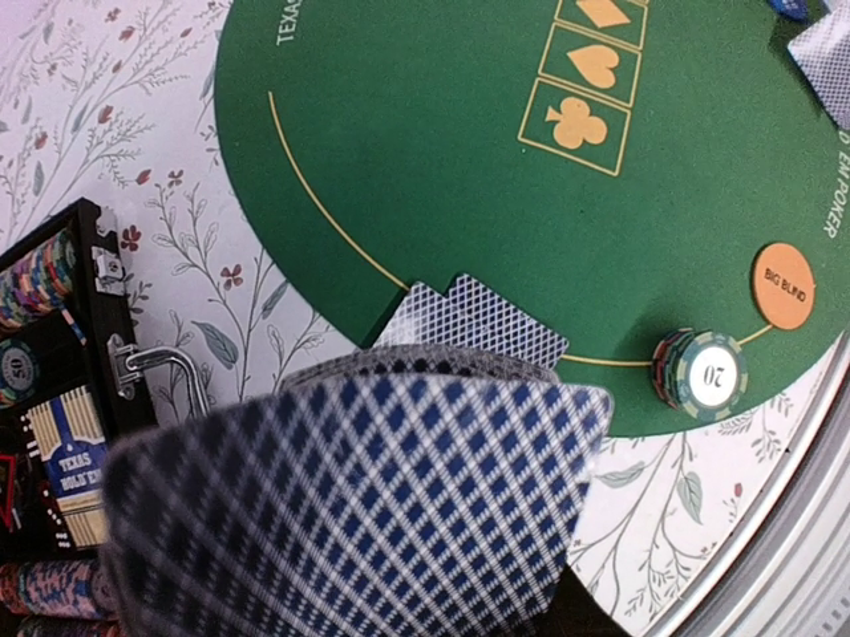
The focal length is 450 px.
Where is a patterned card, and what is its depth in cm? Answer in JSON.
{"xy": [529, 341], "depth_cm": 20.3}
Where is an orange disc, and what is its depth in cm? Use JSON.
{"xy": [784, 279], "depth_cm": 19.7}
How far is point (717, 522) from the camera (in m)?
0.195
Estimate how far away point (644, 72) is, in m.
0.216
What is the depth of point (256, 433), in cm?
4.1
